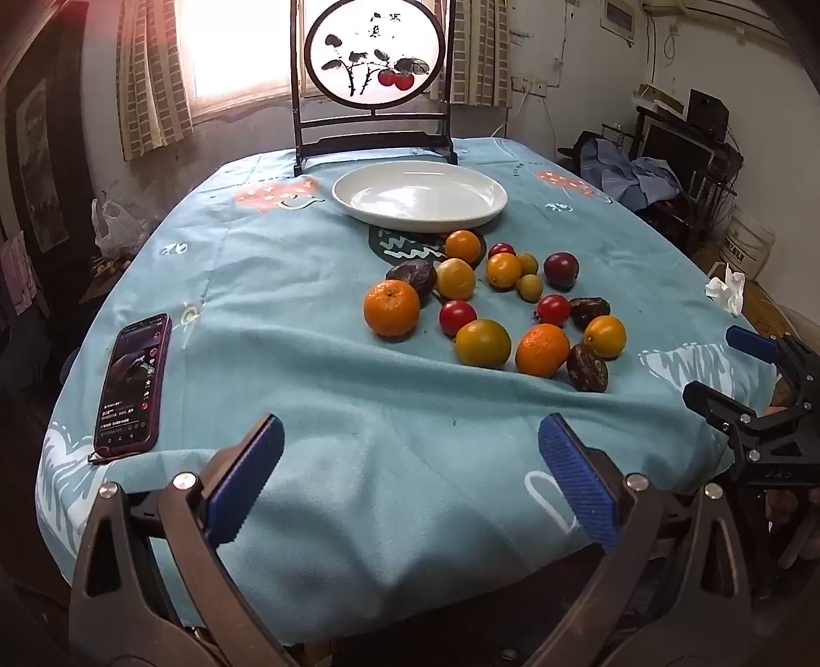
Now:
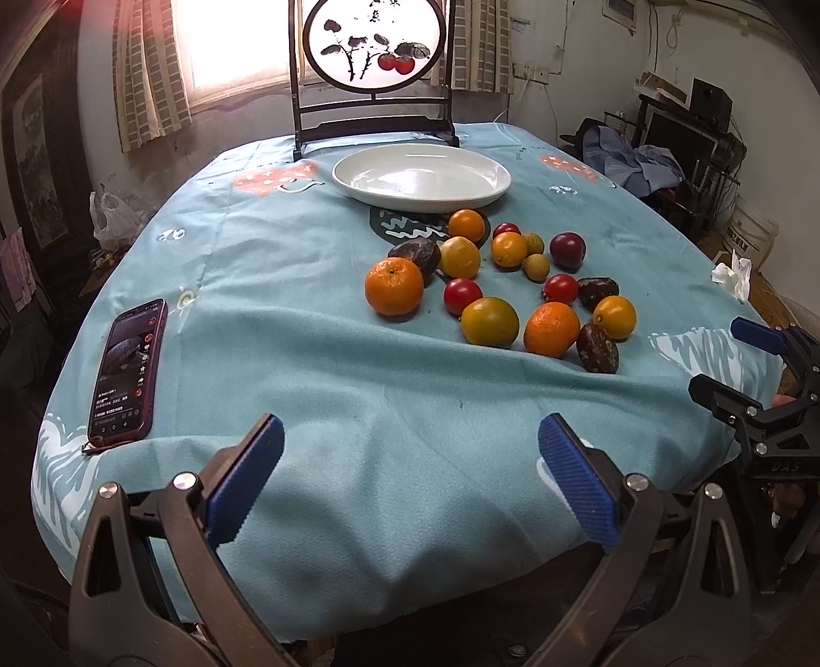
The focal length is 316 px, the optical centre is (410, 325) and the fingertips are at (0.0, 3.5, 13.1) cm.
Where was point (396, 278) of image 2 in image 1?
[394, 301]
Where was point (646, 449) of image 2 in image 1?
[633, 465]
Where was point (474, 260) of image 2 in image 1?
[470, 281]
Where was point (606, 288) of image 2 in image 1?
[597, 308]
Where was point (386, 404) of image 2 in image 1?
[383, 421]
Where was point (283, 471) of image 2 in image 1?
[286, 483]
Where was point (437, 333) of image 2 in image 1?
[432, 353]
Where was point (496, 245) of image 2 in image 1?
[491, 266]
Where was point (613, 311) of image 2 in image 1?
[604, 331]
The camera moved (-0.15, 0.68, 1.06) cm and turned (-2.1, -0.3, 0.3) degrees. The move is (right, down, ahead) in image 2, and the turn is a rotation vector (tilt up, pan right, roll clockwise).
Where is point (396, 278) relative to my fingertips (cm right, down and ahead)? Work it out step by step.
Same point in image 1: (394, 301)
Lens distortion: small
Without the rotation = (394, 301) rotated by (2.1, 0.3, -0.3) degrees = (395, 289)
Disparity in y = 289 - 278 = 11 px
Pixels from centre = 289 - 325 = -36 px
Depth = (focal length * move down - pixels from centre * move ahead) / disparity = (316 * 0.68 - (-36) * 1.06) / 11 = (214.88 - (-38.16)) / 11 = 253.04 / 11 = 23.0 cm
Right of the camera = (x - centre x) * depth / focal length = (396 - 410) * 23.0 / 316 = -1.0 cm
Down from the camera = (y - centre y) * depth / focal length = (278 - 325) * 23.0 / 316 = -3.4 cm
Offset = (right, down, depth) - fingertips = (-1.0, -3.4, 23.0) - (0.0, 3.5, 13.1) = (-1.0, -6.9, 9.9) cm
Between the fingers? no
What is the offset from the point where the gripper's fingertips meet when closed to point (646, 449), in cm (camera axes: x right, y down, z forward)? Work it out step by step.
Same point in image 1: (633, 465)
Lens distortion: too large to triangulate
Estimated depth: about 14.9 cm
Right of the camera: about 15.2 cm
Down from the camera: about 8.0 cm
Offset = (right, down, depth) - fingertips = (15.2, 8.0, 14.9) - (0.0, 3.5, 13.1) = (15.2, 4.5, 1.8) cm
Between the fingers? no
